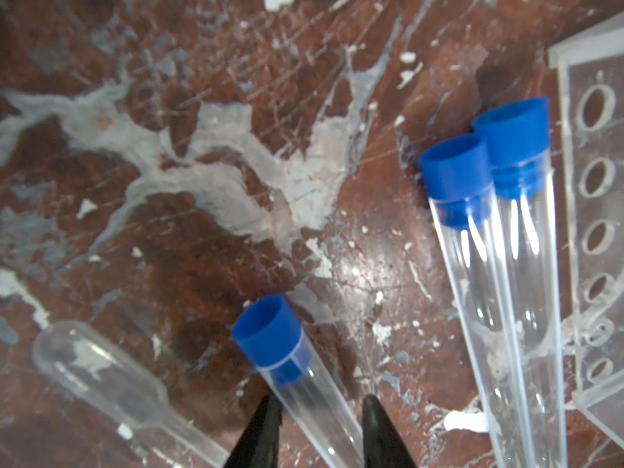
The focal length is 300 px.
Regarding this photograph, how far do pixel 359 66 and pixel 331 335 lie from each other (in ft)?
0.229

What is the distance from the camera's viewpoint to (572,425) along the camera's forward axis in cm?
12.9

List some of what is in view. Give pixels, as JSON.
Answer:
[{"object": "clear dropper", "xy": [99, 369]}]

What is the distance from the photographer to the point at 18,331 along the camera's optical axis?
0.075m

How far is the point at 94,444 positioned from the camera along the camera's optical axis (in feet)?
0.290

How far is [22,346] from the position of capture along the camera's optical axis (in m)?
0.077

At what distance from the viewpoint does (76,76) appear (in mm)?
63

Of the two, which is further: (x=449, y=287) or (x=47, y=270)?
(x=449, y=287)

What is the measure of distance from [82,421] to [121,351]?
2.5 centimetres

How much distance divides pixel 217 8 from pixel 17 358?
93 mm

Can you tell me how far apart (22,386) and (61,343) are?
0.051 feet

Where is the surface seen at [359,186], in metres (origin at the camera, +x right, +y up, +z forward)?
(0.013, 0.012, 0.080)

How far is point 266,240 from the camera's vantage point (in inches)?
3.14

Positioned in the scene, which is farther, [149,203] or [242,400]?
[242,400]

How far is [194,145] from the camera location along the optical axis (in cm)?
7.0

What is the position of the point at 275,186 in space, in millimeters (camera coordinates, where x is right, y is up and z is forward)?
(-9, 11, 76)

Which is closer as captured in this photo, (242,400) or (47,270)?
(47,270)

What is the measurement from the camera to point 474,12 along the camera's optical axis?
72mm
